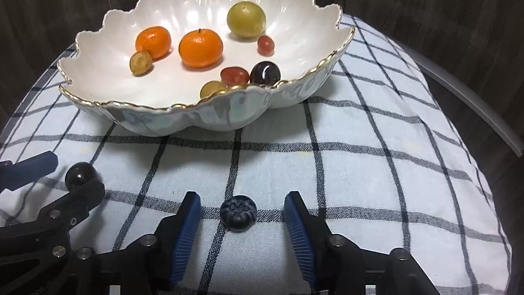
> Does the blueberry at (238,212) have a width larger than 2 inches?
nope
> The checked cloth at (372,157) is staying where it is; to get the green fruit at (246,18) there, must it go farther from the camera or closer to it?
closer
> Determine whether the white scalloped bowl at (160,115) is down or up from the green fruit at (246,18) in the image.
down
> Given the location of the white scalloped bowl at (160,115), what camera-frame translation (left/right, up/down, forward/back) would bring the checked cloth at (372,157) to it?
5.6 inches to the left, then 1.1 inches up, then 1.5 inches back
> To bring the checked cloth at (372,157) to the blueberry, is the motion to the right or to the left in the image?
left
